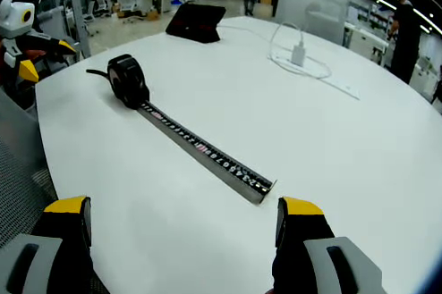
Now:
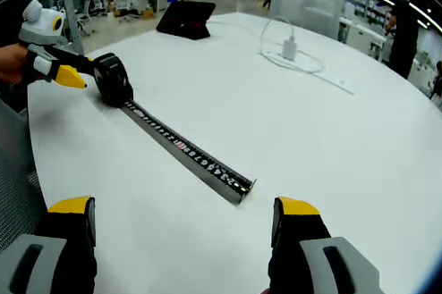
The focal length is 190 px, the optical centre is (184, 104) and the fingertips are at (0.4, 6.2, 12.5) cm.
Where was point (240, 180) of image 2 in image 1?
[261, 181]
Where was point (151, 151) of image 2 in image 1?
[168, 153]
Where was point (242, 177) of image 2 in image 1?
[262, 178]
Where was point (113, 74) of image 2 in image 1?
[130, 76]
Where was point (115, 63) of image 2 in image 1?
[133, 65]
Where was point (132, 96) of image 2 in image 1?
[149, 97]
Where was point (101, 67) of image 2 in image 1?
[118, 68]
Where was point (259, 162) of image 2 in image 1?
[276, 163]
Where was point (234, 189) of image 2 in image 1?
[256, 189]
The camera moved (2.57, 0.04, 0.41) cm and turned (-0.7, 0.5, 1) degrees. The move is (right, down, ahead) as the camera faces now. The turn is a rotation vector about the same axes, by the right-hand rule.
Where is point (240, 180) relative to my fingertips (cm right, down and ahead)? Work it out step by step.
Same point in image 1: (261, 181)
Lens distortion: too large to triangulate
Depth by eye ≈ 18.7 cm
Right of the camera ≈ 6.1 cm
Down from the camera ≈ 8.3 cm
From the fingertips = (right, down, depth) - fingertips = (6.1, 8.3, 18.7) - (0.4, 6.2, 12.5) = (5.7, 2.1, 6.2) cm
Would closing now pinch that exact spot? no
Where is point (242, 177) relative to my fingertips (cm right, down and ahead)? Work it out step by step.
Same point in image 1: (262, 178)
Lens distortion: too large to triangulate
Depth by eye ≈ 19.0 cm
Right of the camera ≈ 6.3 cm
Down from the camera ≈ 8.0 cm
From the fingertips = (right, down, depth) - fingertips = (6.3, 8.0, 19.0) - (0.4, 6.2, 12.5) = (5.9, 1.8, 6.5) cm
Would closing now pinch that exact spot? no
